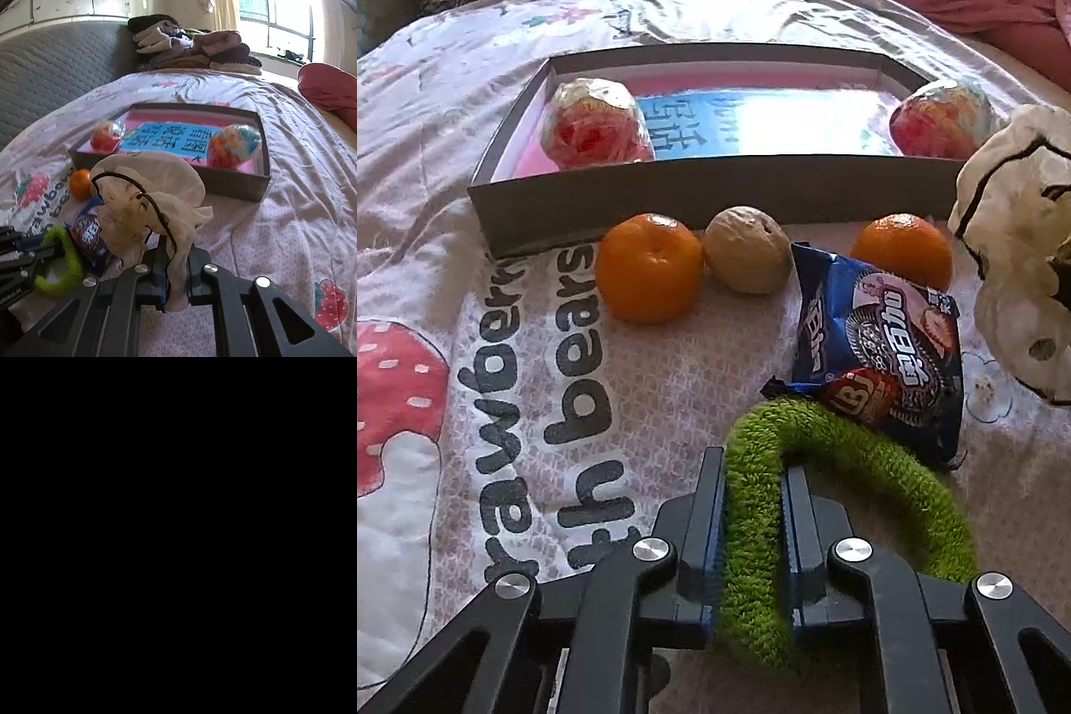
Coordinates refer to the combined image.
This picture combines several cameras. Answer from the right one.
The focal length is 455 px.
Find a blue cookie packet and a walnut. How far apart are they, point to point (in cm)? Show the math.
Blue cookie packet: at (875, 341), depth ≈ 12.5 cm
Walnut: at (749, 250), depth ≈ 15.3 cm
Gap across the image ≈ 4.8 cm
Depth gap = 15.3 − 12.5 = 2.8 cm
Total distance = √(gap across the image² + depth gap²) = √(4.8² + 2.8²) = 5.6 cm
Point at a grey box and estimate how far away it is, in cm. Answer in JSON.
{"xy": [692, 193], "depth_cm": 18.5}
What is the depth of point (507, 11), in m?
0.50
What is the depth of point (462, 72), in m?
0.33
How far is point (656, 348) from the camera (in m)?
0.15
